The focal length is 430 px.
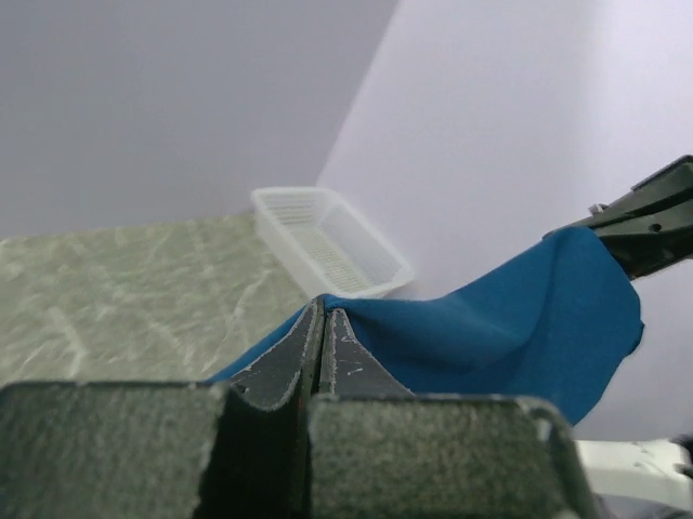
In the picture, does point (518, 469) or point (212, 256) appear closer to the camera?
point (518, 469)

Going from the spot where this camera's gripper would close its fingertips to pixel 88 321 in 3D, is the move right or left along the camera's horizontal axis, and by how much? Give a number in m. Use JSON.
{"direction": "left", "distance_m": 0.383}

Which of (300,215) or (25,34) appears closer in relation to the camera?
(25,34)

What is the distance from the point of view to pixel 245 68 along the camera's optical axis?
30.79 inches

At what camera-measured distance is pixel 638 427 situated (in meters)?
0.760

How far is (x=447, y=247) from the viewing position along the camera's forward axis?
36.91 inches

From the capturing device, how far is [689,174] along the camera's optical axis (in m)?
0.331

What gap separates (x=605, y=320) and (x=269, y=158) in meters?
0.810

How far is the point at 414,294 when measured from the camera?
3.313 ft

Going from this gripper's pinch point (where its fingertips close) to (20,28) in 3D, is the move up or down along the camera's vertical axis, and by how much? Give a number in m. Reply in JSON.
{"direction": "up", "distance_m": 0.316}

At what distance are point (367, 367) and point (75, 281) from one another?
0.738 metres

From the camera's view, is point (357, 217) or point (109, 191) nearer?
point (109, 191)

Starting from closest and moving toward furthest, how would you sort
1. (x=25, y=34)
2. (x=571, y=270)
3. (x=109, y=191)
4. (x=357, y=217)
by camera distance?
(x=571, y=270) < (x=25, y=34) < (x=109, y=191) < (x=357, y=217)

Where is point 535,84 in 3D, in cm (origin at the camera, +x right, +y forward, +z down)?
(35.0, 77.2, -32.7)

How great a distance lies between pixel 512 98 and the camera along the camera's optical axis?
2.631ft

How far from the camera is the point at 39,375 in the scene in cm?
54.8

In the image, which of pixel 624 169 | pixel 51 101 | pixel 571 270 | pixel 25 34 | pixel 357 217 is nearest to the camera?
pixel 571 270

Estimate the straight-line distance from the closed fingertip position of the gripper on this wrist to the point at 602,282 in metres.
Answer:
0.264

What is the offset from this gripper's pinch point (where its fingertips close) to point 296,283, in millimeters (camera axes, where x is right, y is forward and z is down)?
(-99, 769, 29)

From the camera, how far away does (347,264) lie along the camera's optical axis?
106.2cm

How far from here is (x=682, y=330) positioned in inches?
27.37

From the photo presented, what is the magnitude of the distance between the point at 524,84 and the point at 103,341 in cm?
84.2

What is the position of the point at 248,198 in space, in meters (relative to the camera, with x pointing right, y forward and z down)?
(-0.232, 1.019, -0.154)

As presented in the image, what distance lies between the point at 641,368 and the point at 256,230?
0.825 metres

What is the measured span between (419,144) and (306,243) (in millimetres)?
357

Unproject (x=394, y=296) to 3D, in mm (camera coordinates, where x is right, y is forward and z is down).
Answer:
(123, 1052, 86)

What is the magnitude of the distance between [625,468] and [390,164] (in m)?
0.728
